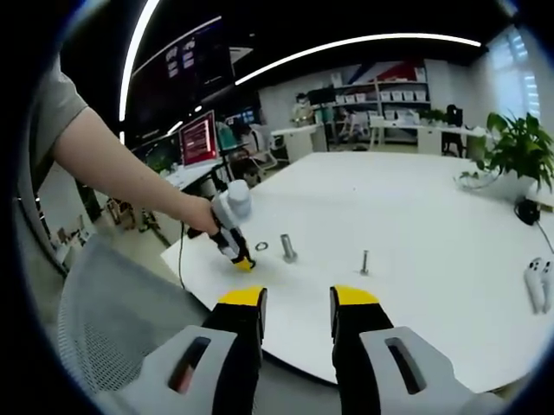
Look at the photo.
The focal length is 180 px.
Q: Report the depth value at the slim bolt @ <364, 263>. [meters] Round it.
A: 0.31 m
Q: Need depth of the stud @ <287, 249> from the camera. [meters] Round it.
A: 0.39 m
Q: Between the spot at <258, 159> and the spot at <190, 169>, which is further from where the shot was taken?
A: the spot at <258, 159>
